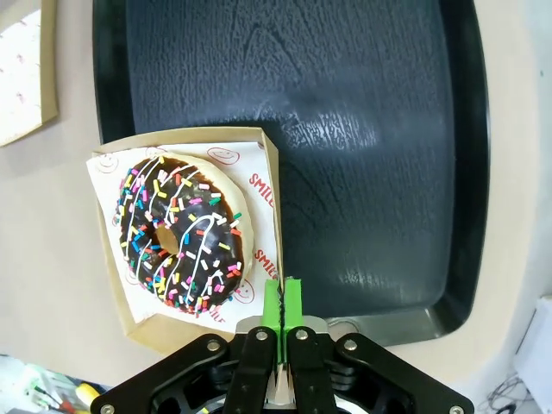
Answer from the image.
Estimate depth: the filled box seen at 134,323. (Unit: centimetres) 19.6 cm
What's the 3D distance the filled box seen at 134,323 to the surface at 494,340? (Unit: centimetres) 35.8 cm
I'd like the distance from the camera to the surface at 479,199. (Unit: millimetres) 204 mm
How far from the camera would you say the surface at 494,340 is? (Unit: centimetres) 27.0 cm
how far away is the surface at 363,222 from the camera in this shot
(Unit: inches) 9.3 in
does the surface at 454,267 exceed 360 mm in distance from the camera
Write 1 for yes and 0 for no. 0
